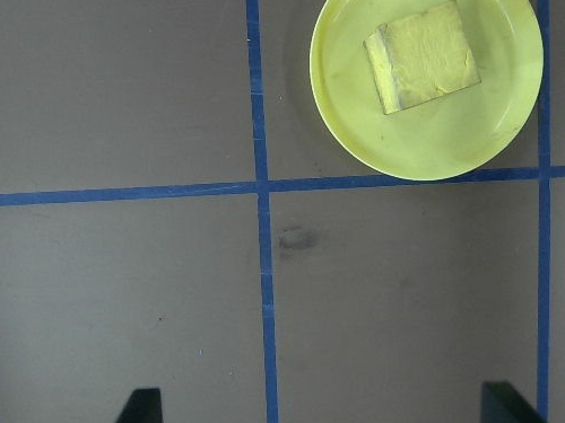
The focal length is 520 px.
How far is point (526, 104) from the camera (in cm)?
42.2
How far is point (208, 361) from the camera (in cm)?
45.3
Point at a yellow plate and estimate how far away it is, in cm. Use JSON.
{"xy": [442, 138], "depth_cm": 43.3}
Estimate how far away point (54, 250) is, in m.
0.44
